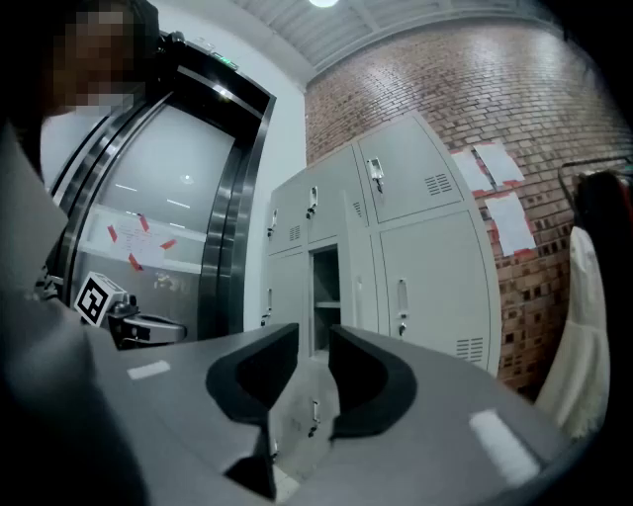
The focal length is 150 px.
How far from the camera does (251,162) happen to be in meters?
0.856

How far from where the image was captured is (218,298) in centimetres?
71.0

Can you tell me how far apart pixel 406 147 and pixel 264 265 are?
828 millimetres

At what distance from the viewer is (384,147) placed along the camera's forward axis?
0.472 m

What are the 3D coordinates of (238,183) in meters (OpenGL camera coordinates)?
(-0.513, 0.443, -0.866)

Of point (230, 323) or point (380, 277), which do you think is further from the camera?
point (230, 323)

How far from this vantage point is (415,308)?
324mm

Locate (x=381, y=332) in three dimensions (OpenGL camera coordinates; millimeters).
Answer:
(176, -225, -363)

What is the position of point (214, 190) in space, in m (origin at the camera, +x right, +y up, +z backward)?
(-0.693, 0.409, -0.849)

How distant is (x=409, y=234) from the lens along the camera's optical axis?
0.374 metres

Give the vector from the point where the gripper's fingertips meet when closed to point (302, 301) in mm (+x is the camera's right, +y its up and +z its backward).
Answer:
(-52, -147, -458)

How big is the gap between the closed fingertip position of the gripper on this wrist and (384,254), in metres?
0.366

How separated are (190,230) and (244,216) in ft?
1.136

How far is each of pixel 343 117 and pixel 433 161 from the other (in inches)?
56.91

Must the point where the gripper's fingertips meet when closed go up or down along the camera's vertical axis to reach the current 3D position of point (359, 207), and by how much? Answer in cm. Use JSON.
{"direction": "up", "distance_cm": 20.5}

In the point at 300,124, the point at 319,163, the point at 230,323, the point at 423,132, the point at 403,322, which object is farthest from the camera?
the point at 300,124

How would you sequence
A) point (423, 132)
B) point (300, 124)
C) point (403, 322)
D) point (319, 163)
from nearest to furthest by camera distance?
point (403, 322)
point (423, 132)
point (319, 163)
point (300, 124)

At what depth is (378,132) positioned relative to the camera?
49.9 centimetres

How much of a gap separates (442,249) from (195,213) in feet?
3.783

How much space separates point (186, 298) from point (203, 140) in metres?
1.124

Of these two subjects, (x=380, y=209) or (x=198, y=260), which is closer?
(x=380, y=209)

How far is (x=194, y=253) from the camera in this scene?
0.701 meters

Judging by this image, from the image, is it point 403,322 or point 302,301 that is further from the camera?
point 302,301

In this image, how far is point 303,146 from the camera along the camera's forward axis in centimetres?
145.6

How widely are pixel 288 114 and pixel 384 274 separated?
2.073 meters

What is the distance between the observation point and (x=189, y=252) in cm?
68.0

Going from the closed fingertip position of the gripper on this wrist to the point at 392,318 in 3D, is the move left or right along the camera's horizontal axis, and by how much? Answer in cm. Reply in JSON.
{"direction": "right", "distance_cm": 20.8}
